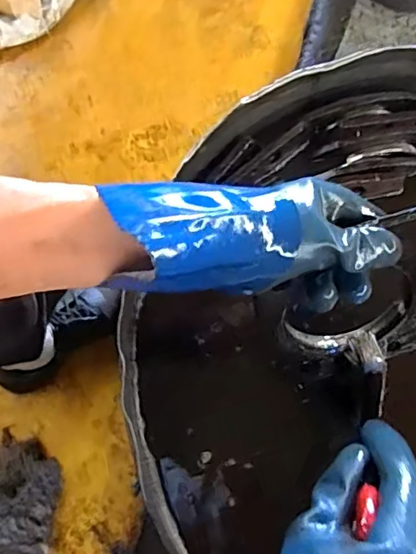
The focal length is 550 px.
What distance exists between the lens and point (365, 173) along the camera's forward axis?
0.55 m

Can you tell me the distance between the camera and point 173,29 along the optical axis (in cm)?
111.2

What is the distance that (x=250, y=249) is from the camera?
340 mm

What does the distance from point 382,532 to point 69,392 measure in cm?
67.7

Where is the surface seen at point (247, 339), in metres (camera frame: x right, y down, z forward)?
(0.042, 0.062, 0.562)

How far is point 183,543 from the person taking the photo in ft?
1.56

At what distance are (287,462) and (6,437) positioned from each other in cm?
54.0

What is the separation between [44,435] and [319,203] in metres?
0.65

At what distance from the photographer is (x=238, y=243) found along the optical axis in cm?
33.7

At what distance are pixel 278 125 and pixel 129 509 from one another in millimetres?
581

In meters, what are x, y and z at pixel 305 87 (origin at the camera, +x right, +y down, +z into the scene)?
(0.103, -0.198, 0.560)

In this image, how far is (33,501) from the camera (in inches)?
31.74

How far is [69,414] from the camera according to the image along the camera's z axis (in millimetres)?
881

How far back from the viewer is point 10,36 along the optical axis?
1.09 m

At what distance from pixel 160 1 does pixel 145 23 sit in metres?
0.06

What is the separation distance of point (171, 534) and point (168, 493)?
0.104 ft

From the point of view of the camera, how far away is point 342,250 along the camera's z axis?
36.1 centimetres

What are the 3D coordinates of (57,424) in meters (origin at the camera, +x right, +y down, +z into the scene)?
(-0.224, 0.221, 0.875)
